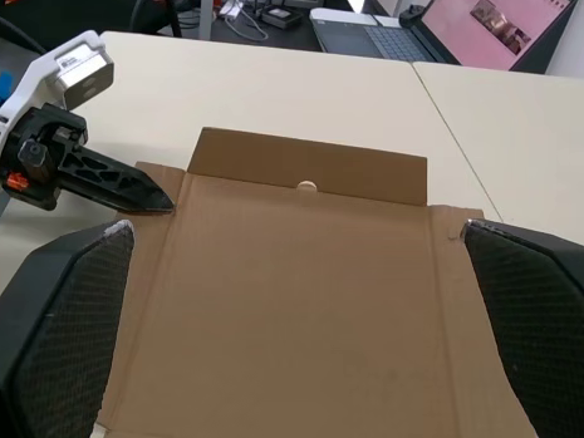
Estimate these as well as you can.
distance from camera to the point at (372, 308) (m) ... 0.34
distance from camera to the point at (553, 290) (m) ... 0.08
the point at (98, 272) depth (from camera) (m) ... 0.08
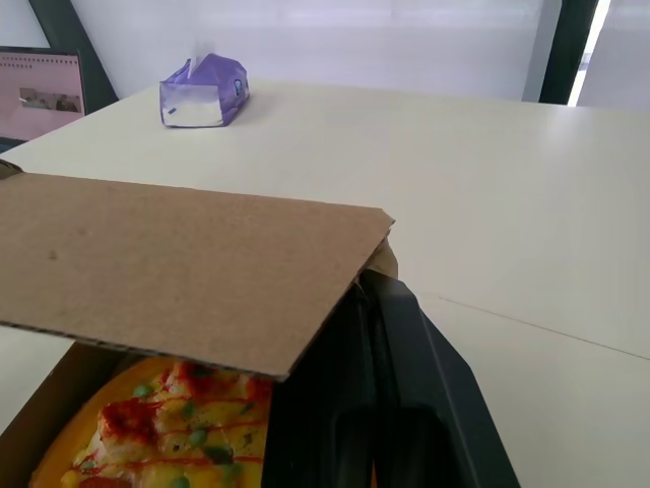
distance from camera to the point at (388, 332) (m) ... 0.06
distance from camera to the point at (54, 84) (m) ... 0.89
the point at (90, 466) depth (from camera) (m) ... 0.19
